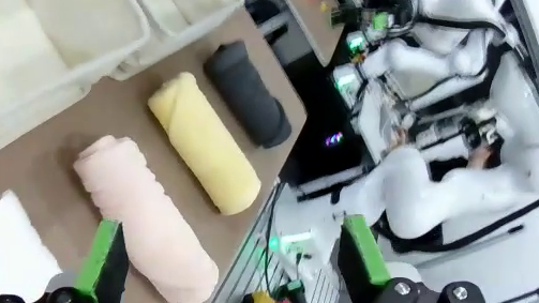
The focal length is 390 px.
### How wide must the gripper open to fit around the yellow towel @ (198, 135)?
0.07 m

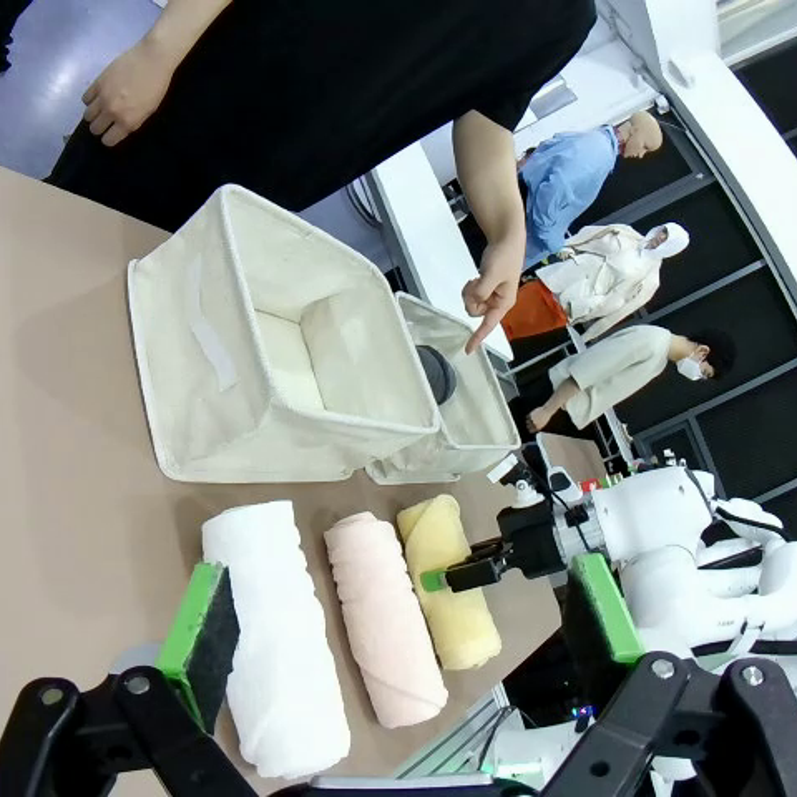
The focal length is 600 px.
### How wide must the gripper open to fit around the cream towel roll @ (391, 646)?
0.07 m

